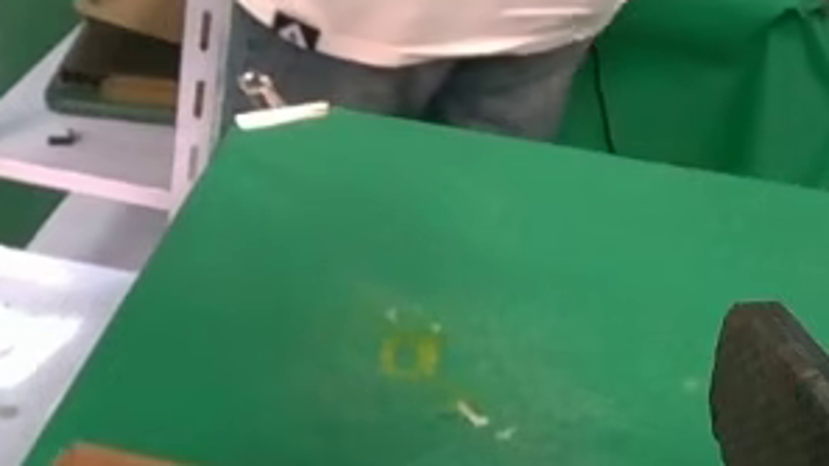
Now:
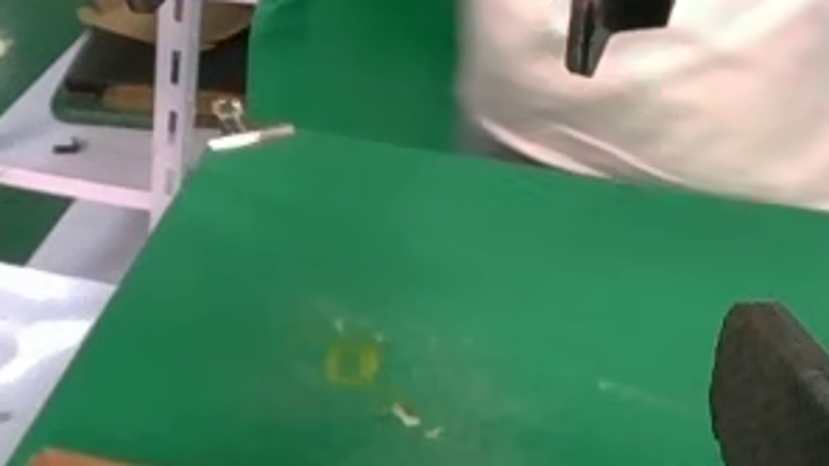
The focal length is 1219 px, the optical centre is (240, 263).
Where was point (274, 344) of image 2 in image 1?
[322, 334]
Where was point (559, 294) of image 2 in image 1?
[630, 286]
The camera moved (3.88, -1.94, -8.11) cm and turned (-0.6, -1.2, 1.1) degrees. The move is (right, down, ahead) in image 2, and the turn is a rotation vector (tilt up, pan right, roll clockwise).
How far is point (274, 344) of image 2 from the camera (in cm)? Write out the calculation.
Same point in image 1: (322, 334)
Lens distortion: small
Corrected for the turn = (322, 334) rotated by (0.6, 1.2, -1.1) degrees = (349, 319)
Shift in x = 349 - 274 = 75 px
Pixels from centre = 349 - 240 = 109 px
Depth = (focal length * move right - pixels from centre * move ahead) / shift = (1219 * 3.88 - 109 * (-8.11)) / 75 = (4729.72 - (-883.99)) / 75 = 5613.71 / 75 = 74.8 cm
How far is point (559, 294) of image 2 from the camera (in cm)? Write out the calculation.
Same point in image 1: (630, 286)
Lens distortion: small
Corrected for the turn = (630, 286) rotated by (0.6, 1.2, -1.1) degrees = (659, 266)
Shift in x = 659 - 559 = 100 px
Pixels from centre = 659 - 240 = 419 px
Depth = (focal length * move right - pixels from centre * move ahead) / shift = (1219 * 3.88 - 419 * (-8.11)) / 100 = (4729.72 - (-3398.09)) / 100 = 8127.81 / 100 = 81.3 cm
